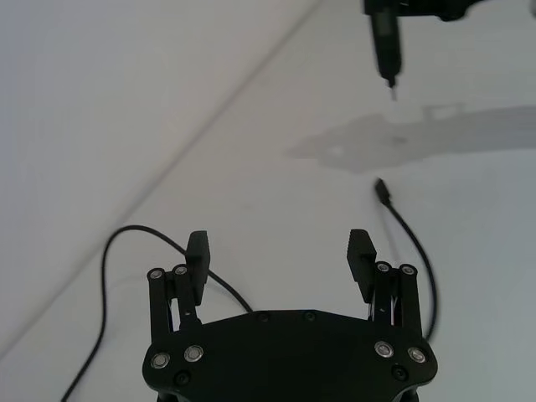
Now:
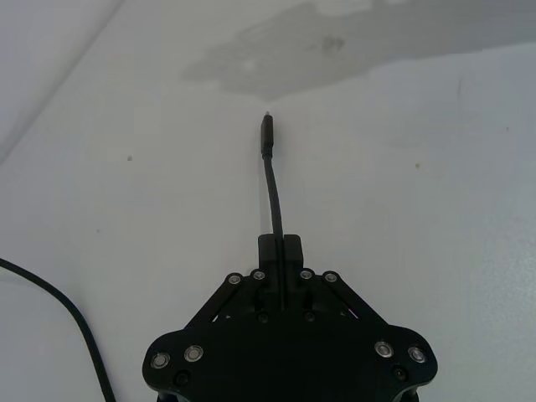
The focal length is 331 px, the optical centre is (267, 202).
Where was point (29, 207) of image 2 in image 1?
[184, 233]
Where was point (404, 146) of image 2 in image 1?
[453, 207]
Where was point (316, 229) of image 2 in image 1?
[398, 254]
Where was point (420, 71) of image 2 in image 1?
[459, 162]
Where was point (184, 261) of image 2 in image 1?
[310, 270]
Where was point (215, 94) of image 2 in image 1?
[317, 167]
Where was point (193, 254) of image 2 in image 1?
[315, 265]
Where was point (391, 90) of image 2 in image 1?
[441, 172]
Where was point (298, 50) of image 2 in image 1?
[373, 143]
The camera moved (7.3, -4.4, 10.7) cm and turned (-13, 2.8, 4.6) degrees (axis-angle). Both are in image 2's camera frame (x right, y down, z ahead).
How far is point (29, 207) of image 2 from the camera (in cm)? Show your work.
Match in image 1: (184, 233)
Lens distortion: small
With the camera's turn undone = (184, 233) rotated by (13, -2.8, -4.6) degrees = (166, 165)
Parallax in x = 166 - 29 = 137 px
Pixels from centre = 166 - 267 = -101 px
Depth = (focal length * move right - pixels from centre * move ahead) / parallax = (331 * 7.3 - (-101) * 10.7) / 137 = (2416.3 - (-1080.7)) / 137 = 3497 / 137 = 25.5 cm
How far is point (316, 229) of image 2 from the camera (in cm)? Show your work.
Match in image 1: (398, 254)
Lens distortion: small
With the camera's turn undone = (398, 254) rotated by (13, -2.8, -4.6) degrees = (380, 168)
Parallax in x = 380 - 316 = 64 px
Pixels from centre = 380 - 267 = 113 px
Depth = (focal length * move right - pixels from centre * move ahead) / parallax = (331 * 7.3 - 113 * 10.7) / 64 = (2416.3 - 1209.1) / 64 = 1207.2 / 64 = 18.9 cm
